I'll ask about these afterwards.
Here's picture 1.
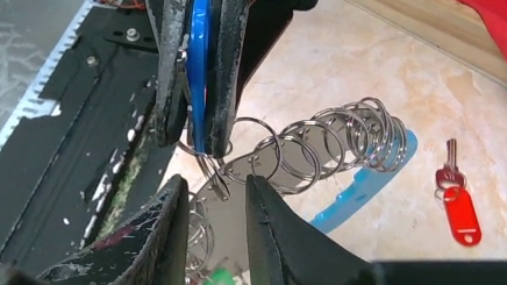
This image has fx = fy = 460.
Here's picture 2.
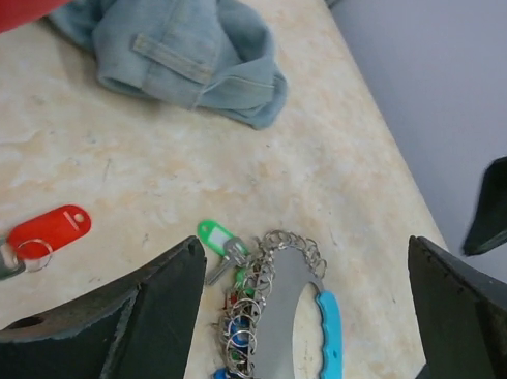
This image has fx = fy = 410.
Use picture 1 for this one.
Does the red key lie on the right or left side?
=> right
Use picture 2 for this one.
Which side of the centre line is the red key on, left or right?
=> left
